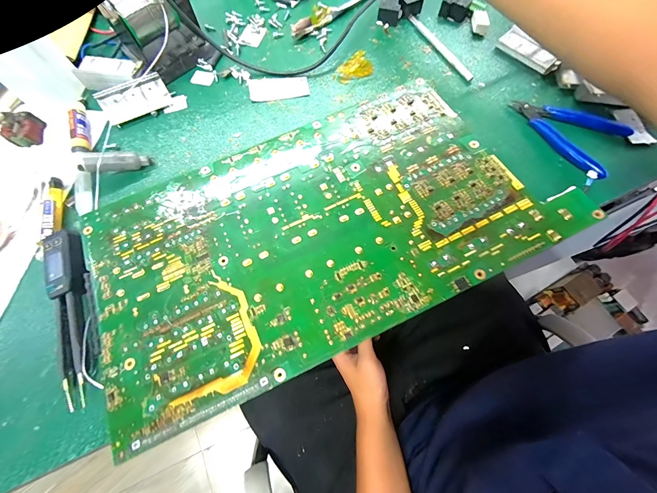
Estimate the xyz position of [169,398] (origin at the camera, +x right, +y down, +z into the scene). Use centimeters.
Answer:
(-10.7, 10.2, 19.1)

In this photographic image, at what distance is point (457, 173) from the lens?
23.5cm

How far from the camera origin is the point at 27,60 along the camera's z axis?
0.920 ft

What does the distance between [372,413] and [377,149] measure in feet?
1.011

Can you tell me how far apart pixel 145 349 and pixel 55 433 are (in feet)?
0.354

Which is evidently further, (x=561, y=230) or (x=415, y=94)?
(x=415, y=94)

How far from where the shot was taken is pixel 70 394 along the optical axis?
0.221 meters

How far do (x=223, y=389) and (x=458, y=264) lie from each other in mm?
185

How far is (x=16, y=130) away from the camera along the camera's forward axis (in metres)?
0.290

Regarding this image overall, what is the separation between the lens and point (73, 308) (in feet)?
0.769

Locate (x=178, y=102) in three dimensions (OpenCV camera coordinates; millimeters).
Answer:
(-176, -170, 335)

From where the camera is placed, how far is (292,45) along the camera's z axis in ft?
1.216

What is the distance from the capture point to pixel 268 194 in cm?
24.5

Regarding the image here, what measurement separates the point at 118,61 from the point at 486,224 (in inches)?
17.09

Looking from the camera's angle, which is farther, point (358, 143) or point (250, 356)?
point (358, 143)

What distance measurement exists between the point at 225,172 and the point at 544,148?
339 mm

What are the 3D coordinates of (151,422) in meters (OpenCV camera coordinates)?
(-0.116, 0.115, 0.186)

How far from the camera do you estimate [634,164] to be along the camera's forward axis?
1.039 feet

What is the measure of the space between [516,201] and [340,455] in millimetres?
375

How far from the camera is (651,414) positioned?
173 millimetres

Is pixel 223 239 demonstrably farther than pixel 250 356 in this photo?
Yes

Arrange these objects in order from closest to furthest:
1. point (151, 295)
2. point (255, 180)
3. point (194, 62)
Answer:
point (151, 295) < point (255, 180) < point (194, 62)

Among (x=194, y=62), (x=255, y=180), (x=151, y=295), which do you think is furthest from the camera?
(x=194, y=62)
